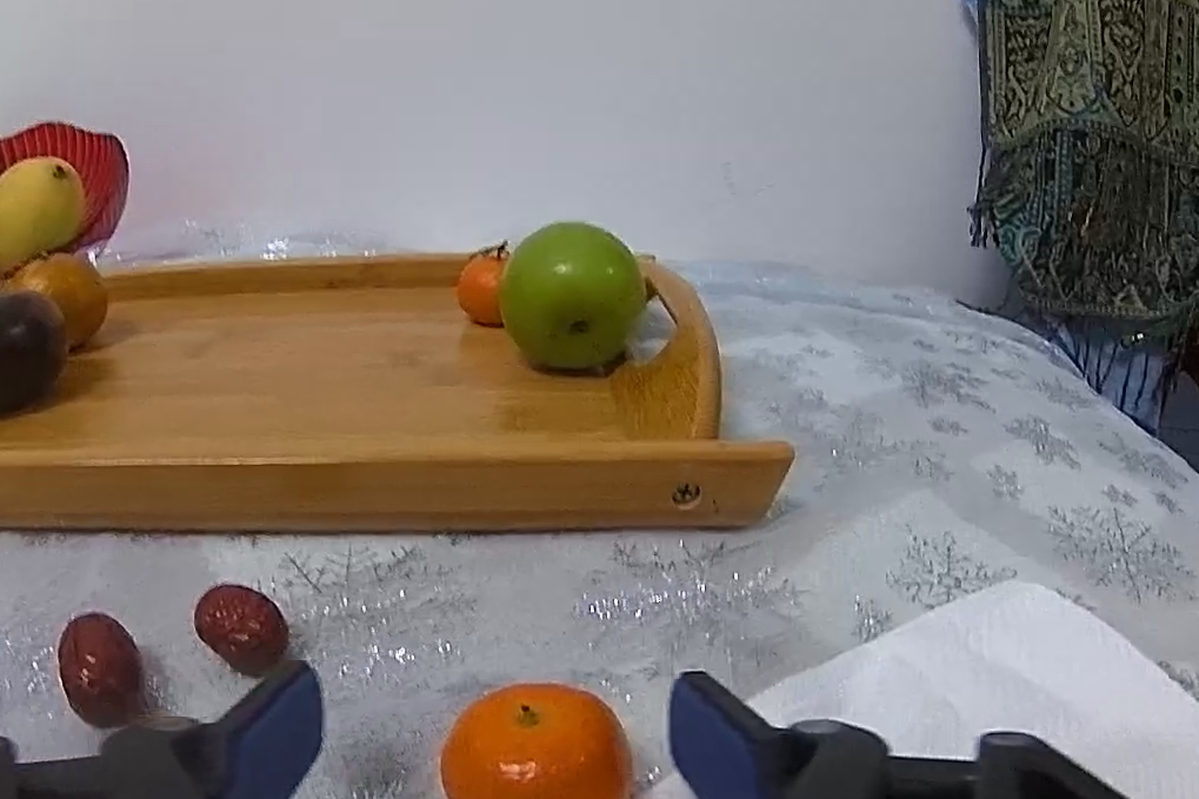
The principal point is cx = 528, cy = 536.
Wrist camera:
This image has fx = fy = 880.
**Question:** In centimetres, what is the displacement from the camera's optical center to the patterned shawl? Use the axes x right, y down, z forward.
**Answer:** (50.3, -35.0, 45.9)

**Question:** Estimate the offset from the camera to the green apple in centimetres, expressed along x right, y down, z forward.
**Answer:** (2.6, -7.1, 31.8)

